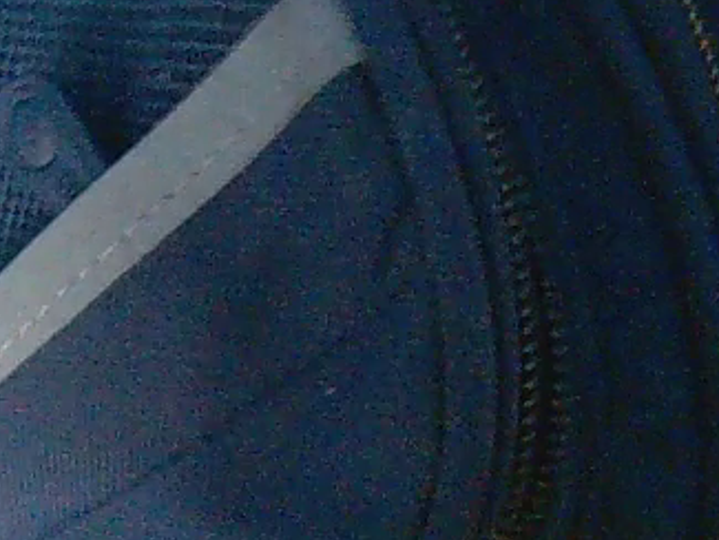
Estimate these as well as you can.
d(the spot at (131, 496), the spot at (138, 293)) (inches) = 1
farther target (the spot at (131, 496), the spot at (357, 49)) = spot at (131, 496)
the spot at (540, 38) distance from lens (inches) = 4
